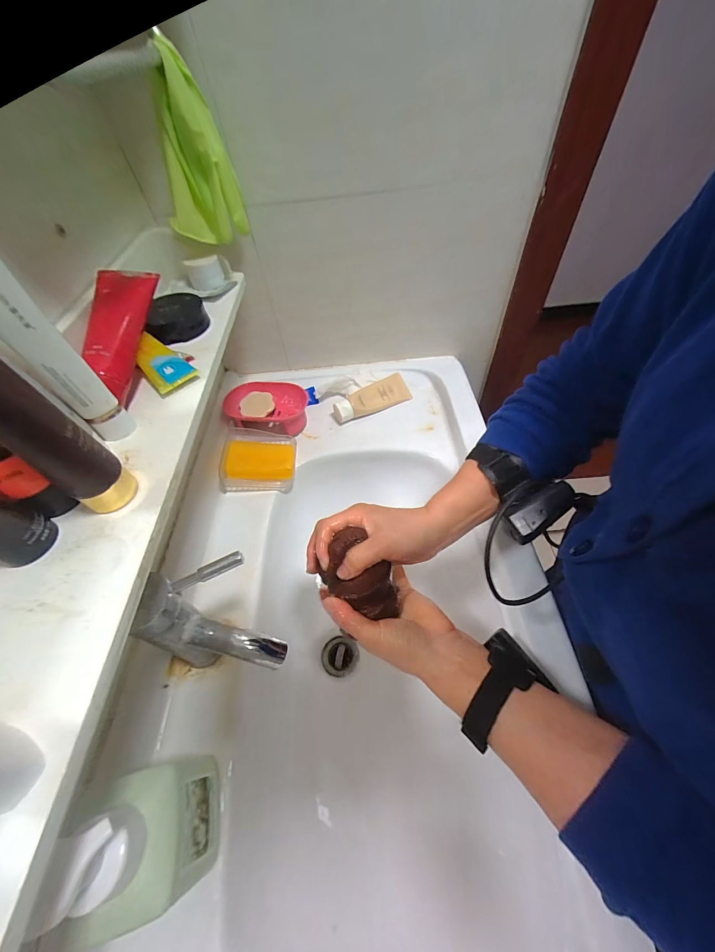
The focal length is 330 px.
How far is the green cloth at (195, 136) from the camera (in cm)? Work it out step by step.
Edges: (155, 28), (214, 244)
Actual size ≈ 25.4 cm
Size in the image = √((214 − 155)² + (244 − 28)²) = 224 px
Distance from the camera = focal length × actual size ÷ size in the image = 330 × 25.4 ÷ 224 = 37.4 cm
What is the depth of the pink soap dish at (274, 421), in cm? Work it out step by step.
Edges: (223, 400), (306, 414)
Actual size ≈ 15.9 cm
Size in the image = √((306 − 223)² + (414 − 400)²) = 84 px
Distance from the camera = focal length × actual size ÷ size in the image = 330 × 15.9 ÷ 84 = 62.5 cm
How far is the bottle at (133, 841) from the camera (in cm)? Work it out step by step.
Edges: (213, 757), (23, 951)
Actual size ≈ 21.0 cm
Size in the image = √((213 − 23)² + (951 − 757)²) = 272 px
Distance from the camera = focal length × actual size ÷ size in the image = 330 × 21.0 ÷ 272 = 25.5 cm
